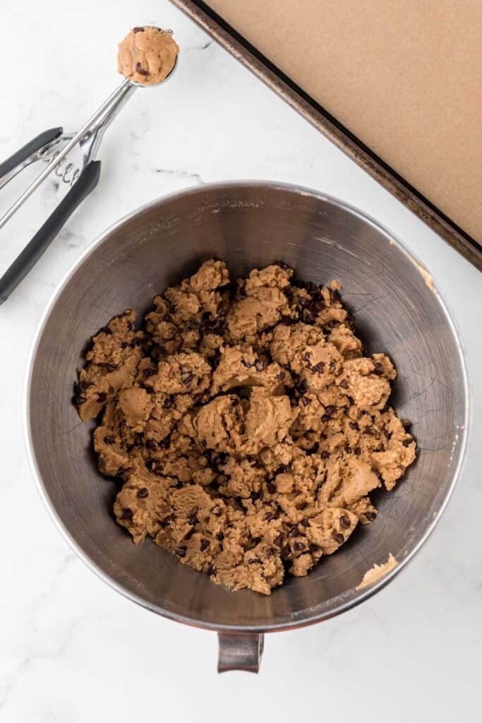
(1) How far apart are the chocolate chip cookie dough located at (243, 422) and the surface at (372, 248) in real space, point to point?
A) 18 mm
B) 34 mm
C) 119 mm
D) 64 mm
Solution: C) 119 mm
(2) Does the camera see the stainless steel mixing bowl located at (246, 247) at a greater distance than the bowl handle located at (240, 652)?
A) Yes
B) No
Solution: A) Yes
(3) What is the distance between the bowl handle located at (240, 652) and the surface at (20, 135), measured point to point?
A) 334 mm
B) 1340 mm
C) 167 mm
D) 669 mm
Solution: A) 334 mm
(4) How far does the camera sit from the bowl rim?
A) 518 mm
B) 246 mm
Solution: A) 518 mm
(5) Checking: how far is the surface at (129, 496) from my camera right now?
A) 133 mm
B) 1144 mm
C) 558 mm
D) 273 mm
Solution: C) 558 mm
